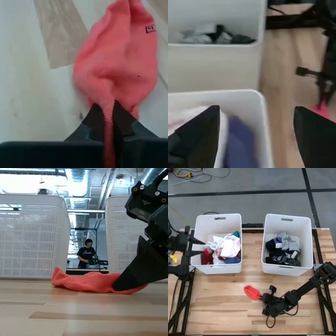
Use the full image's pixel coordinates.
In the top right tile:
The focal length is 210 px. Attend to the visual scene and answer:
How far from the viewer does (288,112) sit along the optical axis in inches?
24.35

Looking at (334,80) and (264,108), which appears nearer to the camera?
(264,108)

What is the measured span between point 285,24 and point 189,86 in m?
0.523

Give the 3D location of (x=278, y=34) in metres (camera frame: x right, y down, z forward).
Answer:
(0.111, -0.205, 0.888)

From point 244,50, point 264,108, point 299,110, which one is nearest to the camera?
point 299,110

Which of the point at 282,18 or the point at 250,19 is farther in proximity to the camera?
the point at 282,18

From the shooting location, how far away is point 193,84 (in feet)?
1.926

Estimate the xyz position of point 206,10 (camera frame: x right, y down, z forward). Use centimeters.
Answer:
(-15.3, -24.7, 69.8)

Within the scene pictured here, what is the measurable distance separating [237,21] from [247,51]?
28.4 cm

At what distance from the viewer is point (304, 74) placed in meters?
0.575

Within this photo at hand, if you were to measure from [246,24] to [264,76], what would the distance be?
18.8 cm

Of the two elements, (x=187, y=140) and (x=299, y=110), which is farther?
(x=299, y=110)

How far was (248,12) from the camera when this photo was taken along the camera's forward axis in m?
0.697

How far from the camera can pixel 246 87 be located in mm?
579

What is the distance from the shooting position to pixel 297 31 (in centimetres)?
89.9

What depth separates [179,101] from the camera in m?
0.352

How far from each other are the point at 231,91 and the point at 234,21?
1.434 feet

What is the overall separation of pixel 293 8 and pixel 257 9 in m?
0.370

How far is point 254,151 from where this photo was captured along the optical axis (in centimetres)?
35.8

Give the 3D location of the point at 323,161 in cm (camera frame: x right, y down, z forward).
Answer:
(2.5, 2.7, 7.8)

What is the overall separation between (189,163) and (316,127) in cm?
4.7

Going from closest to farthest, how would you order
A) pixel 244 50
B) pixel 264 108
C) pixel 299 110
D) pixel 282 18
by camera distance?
pixel 299 110 < pixel 264 108 < pixel 244 50 < pixel 282 18

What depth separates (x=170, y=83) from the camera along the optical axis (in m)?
0.588
